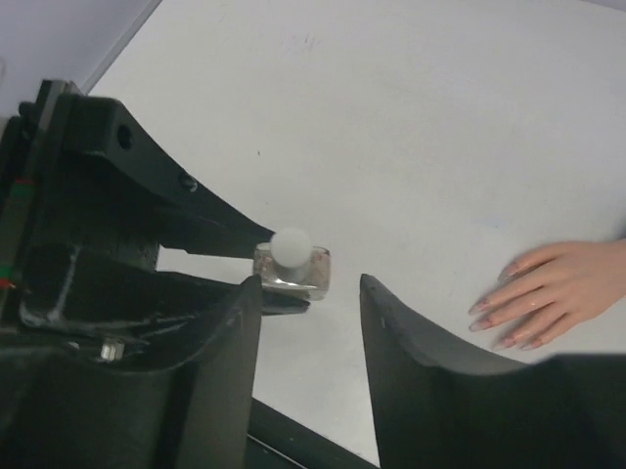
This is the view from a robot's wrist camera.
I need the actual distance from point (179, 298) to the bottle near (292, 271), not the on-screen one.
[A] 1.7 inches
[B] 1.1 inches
A
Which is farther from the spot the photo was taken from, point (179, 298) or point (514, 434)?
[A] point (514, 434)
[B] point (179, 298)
B
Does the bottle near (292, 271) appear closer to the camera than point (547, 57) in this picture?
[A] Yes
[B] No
A
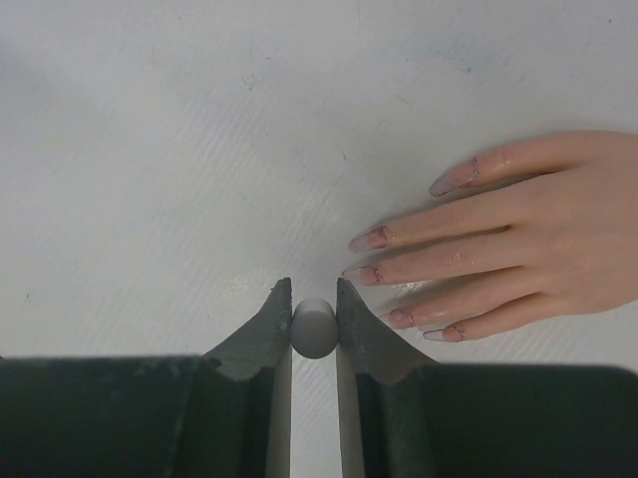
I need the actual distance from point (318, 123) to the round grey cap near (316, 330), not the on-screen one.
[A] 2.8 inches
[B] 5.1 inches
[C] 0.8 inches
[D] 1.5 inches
B
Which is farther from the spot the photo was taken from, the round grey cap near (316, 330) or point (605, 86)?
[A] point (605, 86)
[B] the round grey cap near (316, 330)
A
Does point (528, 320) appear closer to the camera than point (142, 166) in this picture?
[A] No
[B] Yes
B
